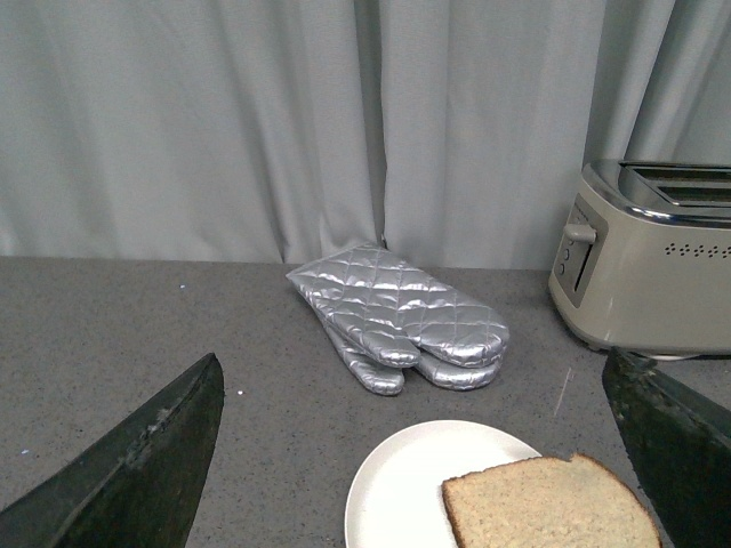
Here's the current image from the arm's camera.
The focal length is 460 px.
Operator: Determine the lateral and vertical displacement of the end effector required to align it with the bread in the gripper's frame. Use centimeters. Leave out the unit. Use signs: + is right and down.
Robot: 13.1, 26.2
Operator: Compute the lateral displacement of the toaster from the center of the fingertips. Use centimeters. Leave out the unit. Positive means right.
Robot: 27.1
Operator: How deep is the toaster relative to the fingertips, in the gripper's pointing direction? Use centimeters. Leave out the unit.
Robot: 32.1
Operator: fingertips to the bread, forward component along the approach axis only? Use centimeters. Leave out the unit.
Robot: 14.2
